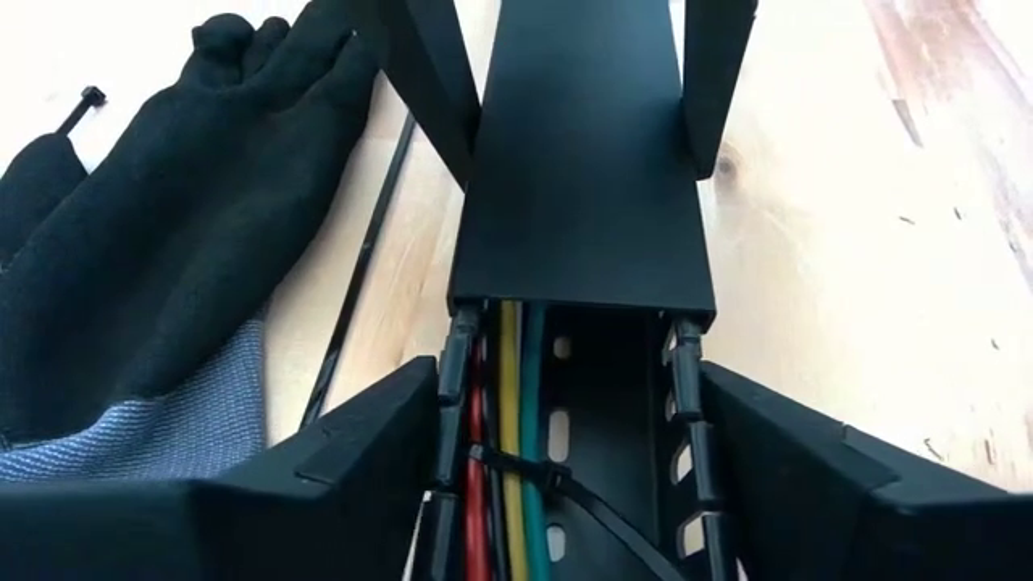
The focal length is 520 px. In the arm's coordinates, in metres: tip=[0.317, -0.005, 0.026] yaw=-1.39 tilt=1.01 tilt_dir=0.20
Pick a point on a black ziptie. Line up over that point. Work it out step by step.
Black ziptie: pixel (541, 478)
Where the gripper would land: (566, 424)
Offset right in the picture ≈ -0.007 m
Offset up in the picture ≈ -0.015 m
Picture right, in the arm's axes = (cos(yaw), sin(yaw)) = (cos(-1.39), sin(-1.39)) = (0.180, -0.984)
Picture up, in the arm's axes = (-sin(yaw), cos(yaw)) = (0.984, 0.180)
Move = offset right × picture right + offset up × picture up = -0.007 × (0.180, -0.984) + (-0.015) × (0.984, 0.180) = (-0.016, 0.004) m
Goal = tip + move = (0.317, -0.005) + (-0.016, 0.004) = (0.301, -0.001) m
Distance to move = √((-0.016)² + 0.004²) = 0.016 m
Lined up to begin with (within 0.02 m)? 0.016 < 0.02, so yes
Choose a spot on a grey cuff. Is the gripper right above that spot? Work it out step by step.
Grey cuff: pixel (178, 423)
Where the gripper would land: (566, 424)
Offset right in the picture ≈ -0.097 m
Offset up in the picture ≈ 0.002 m
Picture right, in the arm's axes = (cos(yaw), sin(yaw)) = (cos(-1.39), sin(-1.39)) = (0.180, -0.984)
Picture up, in the arm's axes = (-sin(yaw), cos(yaw)) = (0.984, 0.180)
Move = offset right × picture right + offset up × picture up = -0.097 × (0.180, -0.984) + 0.002 × (0.984, 0.180) = (-0.015, 0.096) m
Goal = tip + move = (0.317, -0.005) + (-0.015, 0.096) = (0.302, 0.091) m
Distance to move = √((-0.015)² + 0.096²) = 0.097 m
Lined up (within 0.02 m)? 0.097 ≥ 0.02, so no
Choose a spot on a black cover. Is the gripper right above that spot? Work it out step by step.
Black cover: pixel (581, 162)
Where the gripper would land: (566, 424)
Offset right in the picture ≈ 0.004 m
Offset up in the picture ≈ 0.042 m
Picture right, in the arm's axes = (cos(yaw), sin(yaw)) = (cos(-1.39), sin(-1.39)) = (0.180, -0.984)
Picture up, in the arm's axes = (-sin(yaw), cos(yaw)) = (0.984, 0.180)
Move = offset right × picture right + offset up × picture up = 0.004 × (0.180, -0.984) + 0.042 × (0.984, 0.180) = (0.042, 0.004) m
Goal = tip + move = (0.317, -0.005) + (0.042, 0.004) = (0.359, -0.001) m
Distance to move = √(0.042² + 0.004²) = 0.042 m
Lined up (within 0.02 m)? 0.042 ≥ 0.02, so no
